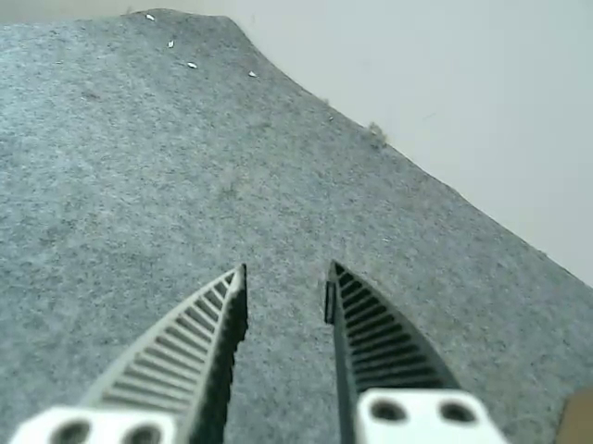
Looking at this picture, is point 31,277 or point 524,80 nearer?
point 31,277

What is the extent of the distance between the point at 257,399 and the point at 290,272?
9.1 cm

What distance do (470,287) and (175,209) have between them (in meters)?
0.24

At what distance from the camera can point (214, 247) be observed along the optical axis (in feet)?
0.91

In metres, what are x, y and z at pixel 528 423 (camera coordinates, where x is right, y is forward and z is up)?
(0.148, 0.266, -0.126)

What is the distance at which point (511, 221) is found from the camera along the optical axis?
427 millimetres

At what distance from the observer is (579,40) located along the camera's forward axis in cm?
33.7

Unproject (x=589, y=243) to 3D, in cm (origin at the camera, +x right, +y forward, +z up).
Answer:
(27.8, 39.6, -1.8)

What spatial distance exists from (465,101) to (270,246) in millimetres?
252

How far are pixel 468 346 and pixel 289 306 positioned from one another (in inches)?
5.22

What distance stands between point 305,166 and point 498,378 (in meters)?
0.22

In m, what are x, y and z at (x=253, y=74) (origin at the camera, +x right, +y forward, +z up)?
(-0.048, 0.473, 0.170)

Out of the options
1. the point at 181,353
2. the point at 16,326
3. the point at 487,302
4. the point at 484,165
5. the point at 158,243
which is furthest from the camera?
the point at 484,165

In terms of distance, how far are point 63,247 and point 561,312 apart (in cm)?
38.9

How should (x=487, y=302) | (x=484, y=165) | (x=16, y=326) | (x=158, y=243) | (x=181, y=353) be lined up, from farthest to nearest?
(x=484, y=165), (x=487, y=302), (x=158, y=243), (x=16, y=326), (x=181, y=353)

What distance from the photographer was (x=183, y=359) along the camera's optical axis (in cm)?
9.2

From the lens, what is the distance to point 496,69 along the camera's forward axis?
1.245ft

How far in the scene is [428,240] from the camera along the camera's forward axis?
1.206 feet

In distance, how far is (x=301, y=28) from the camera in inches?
18.42

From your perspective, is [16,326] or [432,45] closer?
[16,326]

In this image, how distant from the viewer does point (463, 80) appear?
399mm

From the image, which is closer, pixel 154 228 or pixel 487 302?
pixel 154 228

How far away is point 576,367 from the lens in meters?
0.32
